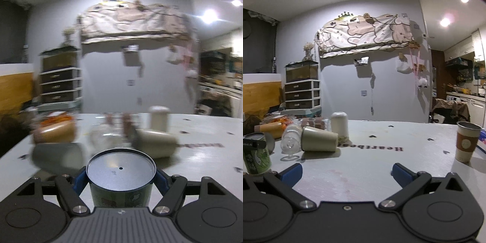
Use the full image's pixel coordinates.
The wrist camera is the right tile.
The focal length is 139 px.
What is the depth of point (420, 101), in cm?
118.7
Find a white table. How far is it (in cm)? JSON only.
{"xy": [364, 168], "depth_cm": 32.6}
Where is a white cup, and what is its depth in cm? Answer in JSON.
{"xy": [339, 124], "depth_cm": 47.4}
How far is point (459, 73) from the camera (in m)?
2.387
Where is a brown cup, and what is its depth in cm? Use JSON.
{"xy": [271, 128], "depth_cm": 50.6}
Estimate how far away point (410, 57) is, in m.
1.079
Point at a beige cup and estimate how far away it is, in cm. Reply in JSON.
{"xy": [318, 139], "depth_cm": 39.3}
